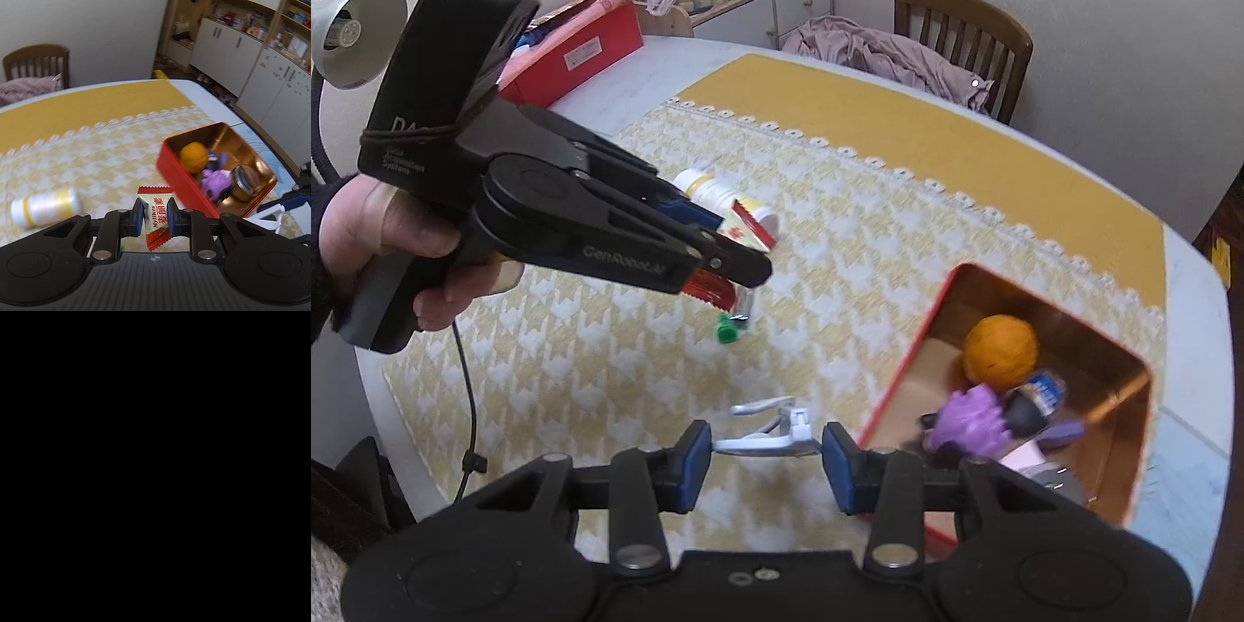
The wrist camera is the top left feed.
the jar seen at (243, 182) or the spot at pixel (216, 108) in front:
The jar seen at (243, 182)
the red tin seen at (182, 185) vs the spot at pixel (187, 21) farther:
The spot at pixel (187, 21)
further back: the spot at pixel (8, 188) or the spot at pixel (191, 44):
The spot at pixel (191, 44)
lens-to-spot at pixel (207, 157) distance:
31.4cm
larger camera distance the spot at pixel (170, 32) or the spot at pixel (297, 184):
The spot at pixel (170, 32)
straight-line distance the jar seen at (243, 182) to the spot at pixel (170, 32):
310.5cm
